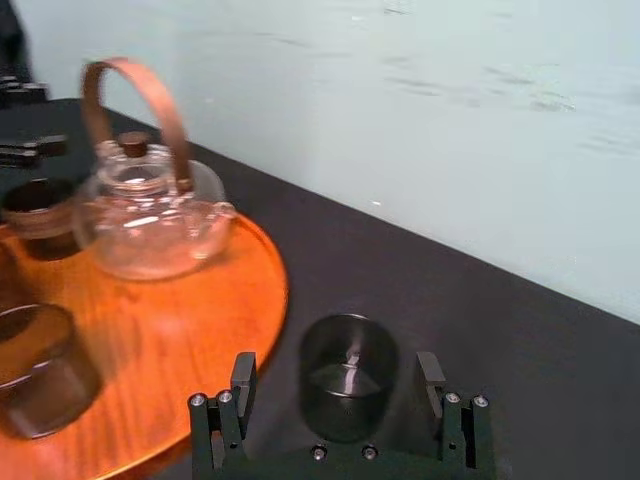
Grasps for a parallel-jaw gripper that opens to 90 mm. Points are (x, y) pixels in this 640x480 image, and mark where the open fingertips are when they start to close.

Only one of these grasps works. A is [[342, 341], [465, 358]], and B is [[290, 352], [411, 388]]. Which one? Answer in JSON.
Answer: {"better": "B", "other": "finger_hits_object"}

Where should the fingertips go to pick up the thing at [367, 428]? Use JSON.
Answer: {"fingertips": [[283, 368], [410, 389]]}

